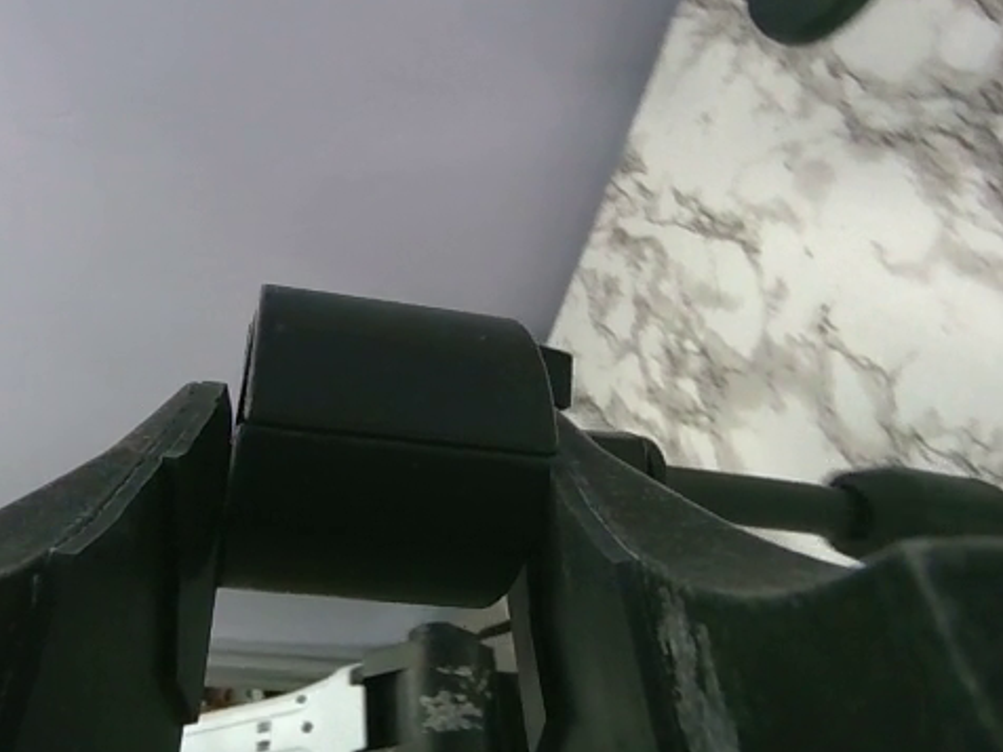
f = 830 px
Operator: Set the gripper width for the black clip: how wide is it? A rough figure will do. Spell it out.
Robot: four centimetres
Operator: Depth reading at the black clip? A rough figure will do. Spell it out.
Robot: ten centimetres
